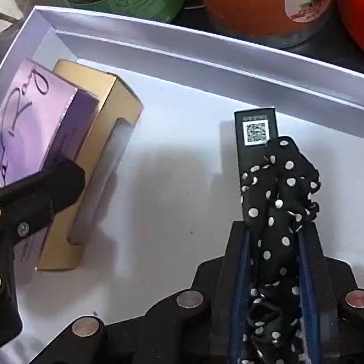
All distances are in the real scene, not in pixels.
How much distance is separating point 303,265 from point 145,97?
0.138m

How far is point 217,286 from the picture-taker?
0.085 metres

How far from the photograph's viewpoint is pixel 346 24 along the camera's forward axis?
15.9 centimetres

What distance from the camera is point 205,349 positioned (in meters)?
0.068

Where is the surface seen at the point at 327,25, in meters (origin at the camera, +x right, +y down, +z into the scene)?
(0.082, -0.091, 0.172)

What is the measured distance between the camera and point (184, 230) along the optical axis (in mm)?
173

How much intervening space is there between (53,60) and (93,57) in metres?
0.027

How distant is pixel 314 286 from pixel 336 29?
15.8 cm

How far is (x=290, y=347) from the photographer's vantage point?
0.113 m

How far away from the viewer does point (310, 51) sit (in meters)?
0.173

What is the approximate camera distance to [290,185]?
0.363 ft

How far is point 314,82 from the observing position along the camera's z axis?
0.127m

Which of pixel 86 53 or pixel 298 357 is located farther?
pixel 86 53

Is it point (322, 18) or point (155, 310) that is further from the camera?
point (322, 18)

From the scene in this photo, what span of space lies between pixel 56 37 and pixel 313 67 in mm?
153

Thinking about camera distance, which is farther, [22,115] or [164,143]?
[164,143]

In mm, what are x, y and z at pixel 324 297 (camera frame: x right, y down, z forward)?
(32, 28, 73)
